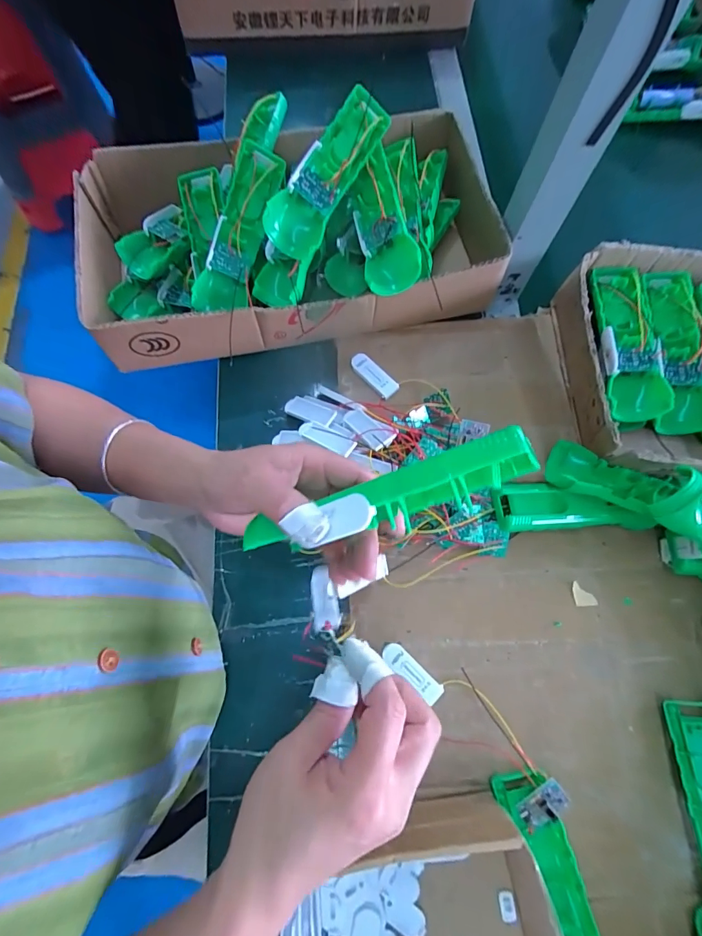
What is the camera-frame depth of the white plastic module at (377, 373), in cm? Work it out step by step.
Edges: (353, 355), (394, 394)
Real size parallel to the image plane ≈ 5.9 cm
Apparent size = sqrt((394 - 353)^2 + (394 - 355)^2) = 57 px
Focal length ≈ 420 px
Distance = focal length * real size / apparent size = 420 * 5.9 / 57 = 43.5 cm
